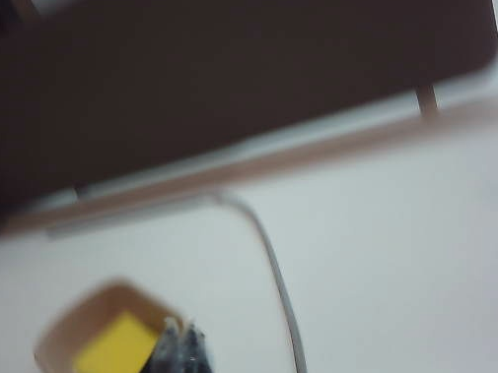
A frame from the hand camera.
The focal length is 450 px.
Operator: What is the projected distance from the fingertips to the yellow cleaning sponge along the approach direction?
Robot: 19.2 cm
Operator: what's the in-plane offset to the yellow cleaning sponge from the tool tip's line
Robot: Left: 9.3 cm, then down: 28.8 cm
